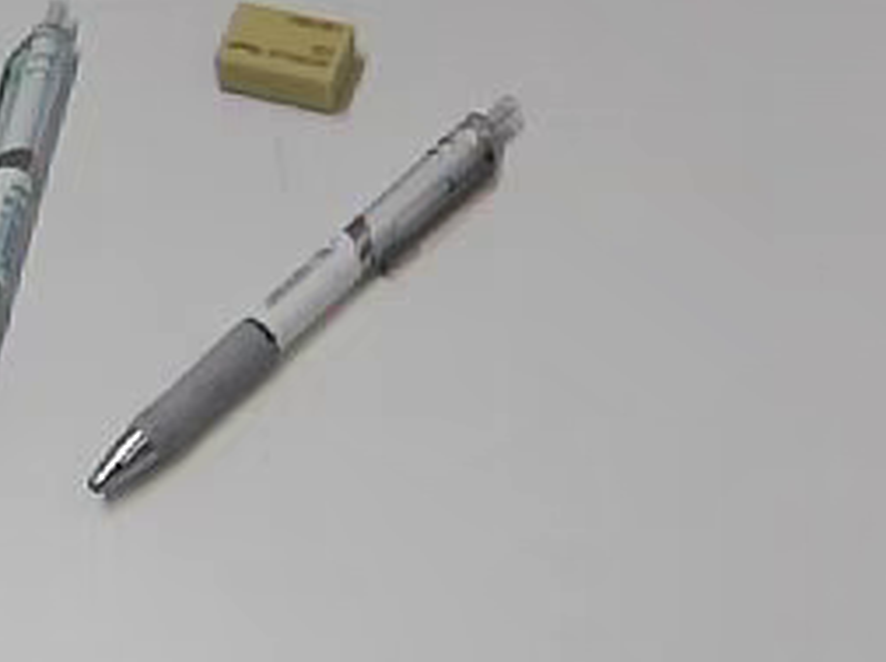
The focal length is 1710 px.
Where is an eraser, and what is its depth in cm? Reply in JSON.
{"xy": [281, 57], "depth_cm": 43.2}
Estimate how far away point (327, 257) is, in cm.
40.1
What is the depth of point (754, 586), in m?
0.362
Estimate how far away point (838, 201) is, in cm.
41.3
